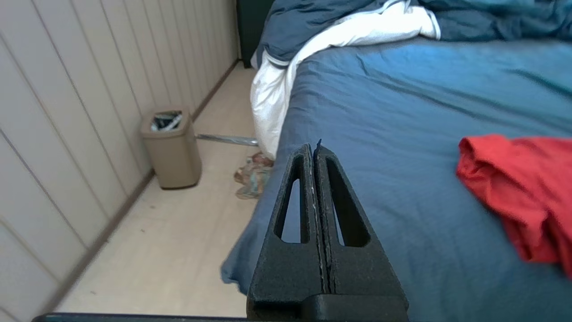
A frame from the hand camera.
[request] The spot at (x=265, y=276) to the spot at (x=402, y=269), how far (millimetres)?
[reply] 378 mm
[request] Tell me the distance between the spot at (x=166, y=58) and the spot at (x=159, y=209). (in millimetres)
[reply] 738 mm
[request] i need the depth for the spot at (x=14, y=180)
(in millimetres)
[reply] 844 mm
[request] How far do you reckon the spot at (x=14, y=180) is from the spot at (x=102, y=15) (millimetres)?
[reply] 616 mm
